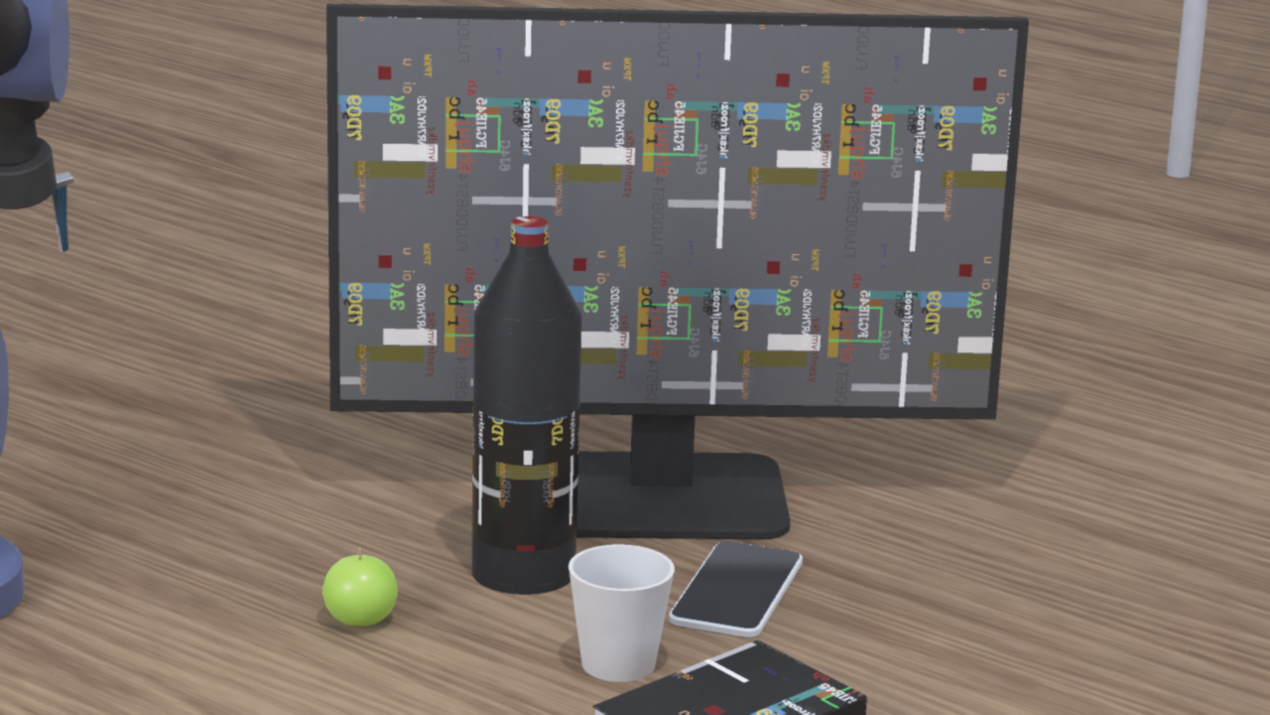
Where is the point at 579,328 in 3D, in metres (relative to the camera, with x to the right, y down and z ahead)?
(-0.045, -0.024, 2.313)

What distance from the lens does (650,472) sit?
254.7 cm

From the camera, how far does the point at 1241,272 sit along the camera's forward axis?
316.7cm

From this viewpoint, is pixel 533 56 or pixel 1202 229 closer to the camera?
pixel 533 56

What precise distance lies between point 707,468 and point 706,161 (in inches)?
12.32

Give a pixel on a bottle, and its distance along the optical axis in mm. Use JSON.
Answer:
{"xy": [526, 421], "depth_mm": 2307}

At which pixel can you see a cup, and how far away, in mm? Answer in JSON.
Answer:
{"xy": [620, 609], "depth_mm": 2192}

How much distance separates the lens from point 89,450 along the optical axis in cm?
261.4

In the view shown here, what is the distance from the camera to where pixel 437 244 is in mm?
2450

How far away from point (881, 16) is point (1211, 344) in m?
0.74

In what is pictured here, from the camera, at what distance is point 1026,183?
11.309 ft

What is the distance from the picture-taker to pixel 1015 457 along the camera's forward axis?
2.66m

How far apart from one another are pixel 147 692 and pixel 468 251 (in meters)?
0.50

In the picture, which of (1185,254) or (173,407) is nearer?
(173,407)

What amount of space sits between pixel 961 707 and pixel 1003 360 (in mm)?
749

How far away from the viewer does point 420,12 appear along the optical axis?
2.38m

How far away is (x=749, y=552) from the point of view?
2.43 meters

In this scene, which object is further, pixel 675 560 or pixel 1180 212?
pixel 1180 212

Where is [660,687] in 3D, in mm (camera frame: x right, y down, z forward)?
(19, 248, 2146)
